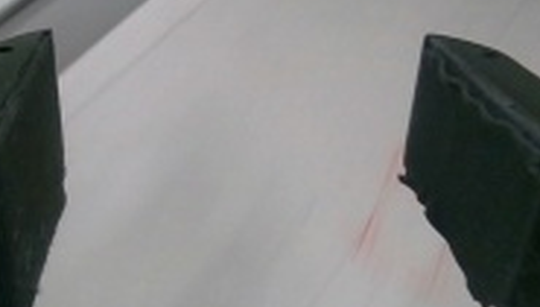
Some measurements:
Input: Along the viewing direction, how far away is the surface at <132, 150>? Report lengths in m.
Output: 0.193
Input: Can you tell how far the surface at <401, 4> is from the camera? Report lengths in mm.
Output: 248
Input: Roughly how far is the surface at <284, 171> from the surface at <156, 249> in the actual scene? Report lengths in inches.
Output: 1.9
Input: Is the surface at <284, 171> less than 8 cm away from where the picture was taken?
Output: no
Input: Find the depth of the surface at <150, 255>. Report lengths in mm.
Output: 176
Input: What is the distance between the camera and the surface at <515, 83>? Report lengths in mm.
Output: 99
